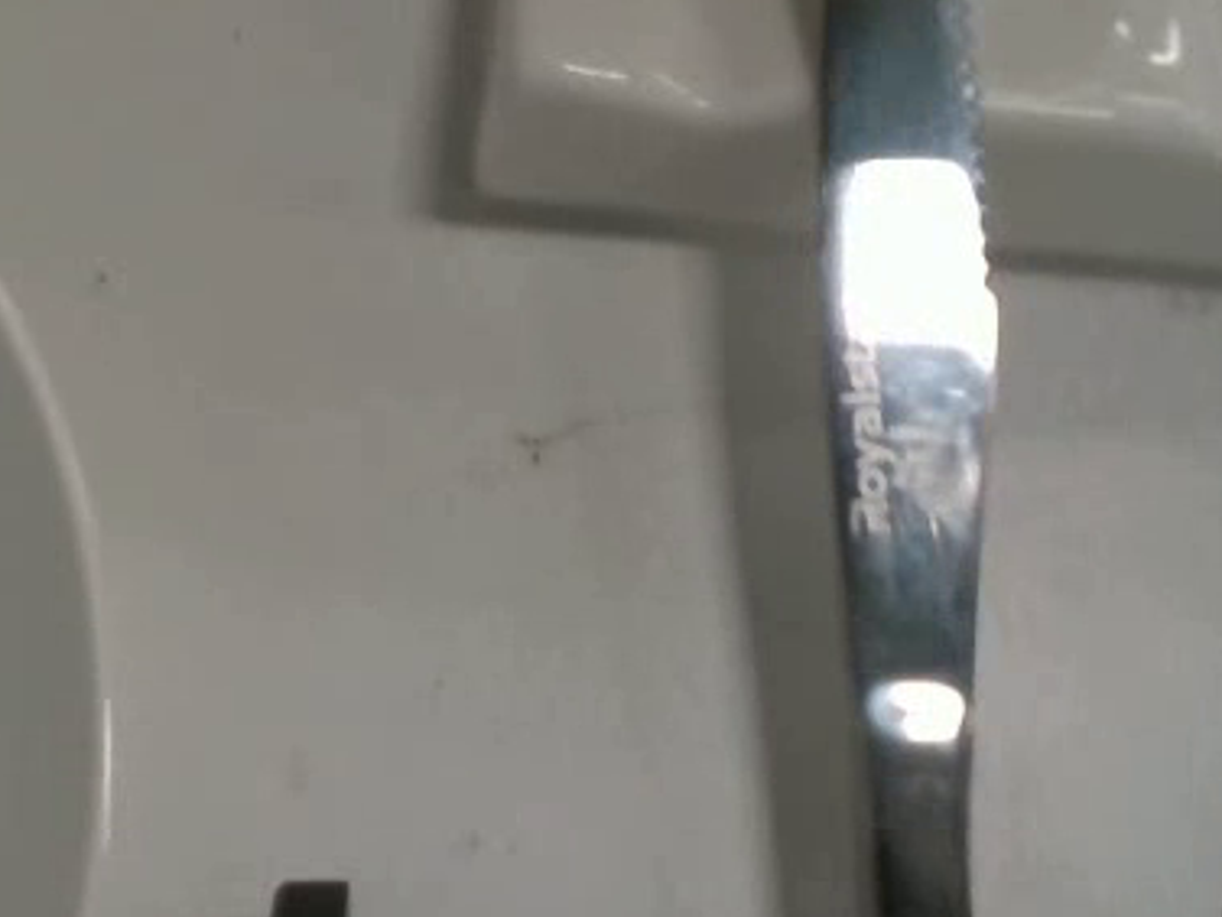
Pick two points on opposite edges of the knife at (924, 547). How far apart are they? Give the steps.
Real span ≈ 1.3 cm
Endpoints: (844, 549), (980, 546)
Span in the image = sqrt((980 - 844)^2 + (549 - 546)^2) = 136 px
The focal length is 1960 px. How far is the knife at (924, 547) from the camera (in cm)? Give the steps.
Depth = focal length * real span / span in the image = 1960 * 1.3 / 136 = 18.7 cm
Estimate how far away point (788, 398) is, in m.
0.215
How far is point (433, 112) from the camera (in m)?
0.221
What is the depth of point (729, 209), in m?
0.215
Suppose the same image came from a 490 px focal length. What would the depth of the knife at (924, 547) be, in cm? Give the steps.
Depth = focal length * real span / span in the image = 490 * 1.3 / 136 = 4.7 cm
